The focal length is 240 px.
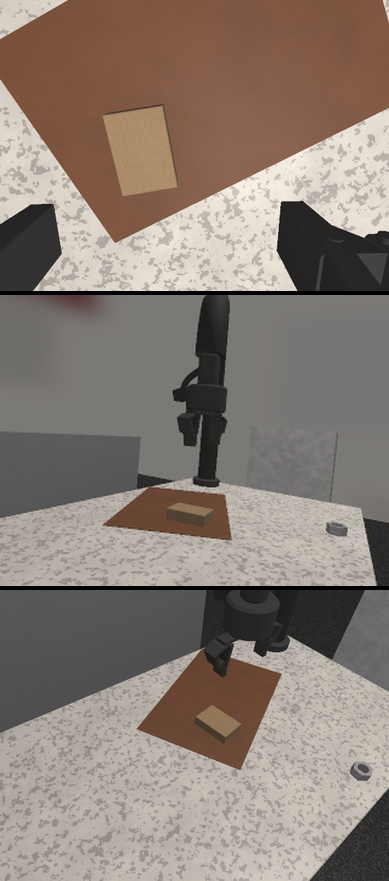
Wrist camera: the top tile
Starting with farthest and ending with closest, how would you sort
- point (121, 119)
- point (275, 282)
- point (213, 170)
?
point (275, 282)
point (213, 170)
point (121, 119)

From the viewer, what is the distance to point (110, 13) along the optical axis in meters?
0.21

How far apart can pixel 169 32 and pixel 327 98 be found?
0.526 ft

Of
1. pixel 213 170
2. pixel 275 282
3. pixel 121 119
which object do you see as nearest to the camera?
pixel 121 119

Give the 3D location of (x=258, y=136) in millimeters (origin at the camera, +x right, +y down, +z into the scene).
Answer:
(63, -9, 241)

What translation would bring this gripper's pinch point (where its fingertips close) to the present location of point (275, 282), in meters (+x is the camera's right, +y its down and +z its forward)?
(0.105, 0.127, 0.187)

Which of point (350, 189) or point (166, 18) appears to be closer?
point (166, 18)

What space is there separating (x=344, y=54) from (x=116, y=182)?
0.25 metres

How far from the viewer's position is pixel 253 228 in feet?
0.88

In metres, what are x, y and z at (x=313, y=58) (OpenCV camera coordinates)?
(0.110, -0.081, 0.226)

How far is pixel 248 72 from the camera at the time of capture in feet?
0.74

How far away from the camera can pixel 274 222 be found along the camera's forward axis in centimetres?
26.7

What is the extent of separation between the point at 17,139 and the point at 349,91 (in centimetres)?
32.0

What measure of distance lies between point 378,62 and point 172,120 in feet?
0.66

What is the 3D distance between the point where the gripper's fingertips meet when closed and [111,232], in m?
0.19

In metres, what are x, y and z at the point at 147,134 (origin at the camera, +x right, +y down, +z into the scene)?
(-0.042, -0.009, 0.214)

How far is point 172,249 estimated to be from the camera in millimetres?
268

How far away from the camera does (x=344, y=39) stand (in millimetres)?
223

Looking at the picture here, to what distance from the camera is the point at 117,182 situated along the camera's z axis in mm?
245

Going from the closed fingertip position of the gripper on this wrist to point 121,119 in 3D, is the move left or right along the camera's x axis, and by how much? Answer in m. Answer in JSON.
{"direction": "left", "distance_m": 0.053}

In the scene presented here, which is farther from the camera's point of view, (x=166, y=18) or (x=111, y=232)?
(x=111, y=232)

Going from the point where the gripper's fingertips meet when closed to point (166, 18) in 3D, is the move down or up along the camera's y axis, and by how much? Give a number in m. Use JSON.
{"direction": "up", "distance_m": 0.144}

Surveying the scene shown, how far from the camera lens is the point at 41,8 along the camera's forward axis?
20.6 centimetres

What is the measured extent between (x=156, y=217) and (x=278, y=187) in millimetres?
132

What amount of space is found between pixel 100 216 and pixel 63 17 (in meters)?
0.19

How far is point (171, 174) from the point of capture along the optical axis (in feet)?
0.73
